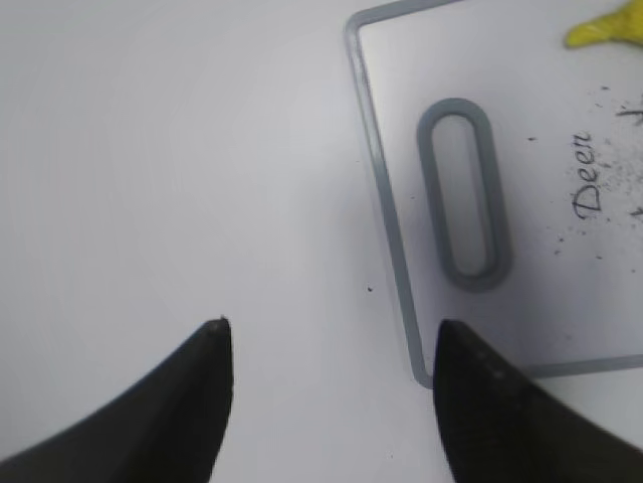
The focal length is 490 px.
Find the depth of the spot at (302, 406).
33.0cm

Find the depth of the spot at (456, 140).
28.0cm

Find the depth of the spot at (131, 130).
31.0cm

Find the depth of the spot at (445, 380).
10.9cm

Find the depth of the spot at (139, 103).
30.6cm

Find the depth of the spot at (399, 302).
30.6cm

